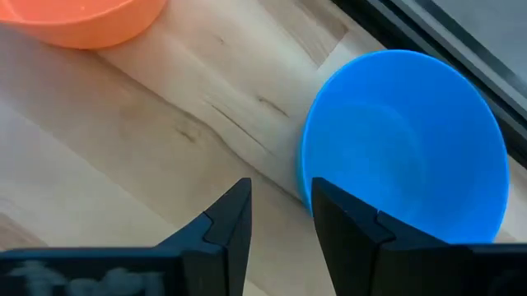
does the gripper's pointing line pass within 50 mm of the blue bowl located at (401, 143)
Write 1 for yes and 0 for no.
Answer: 0
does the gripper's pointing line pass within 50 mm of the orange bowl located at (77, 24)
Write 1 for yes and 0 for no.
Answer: 0
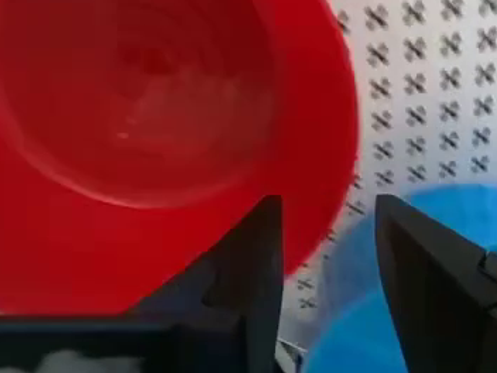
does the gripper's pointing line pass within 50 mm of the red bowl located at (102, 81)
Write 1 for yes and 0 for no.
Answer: 0
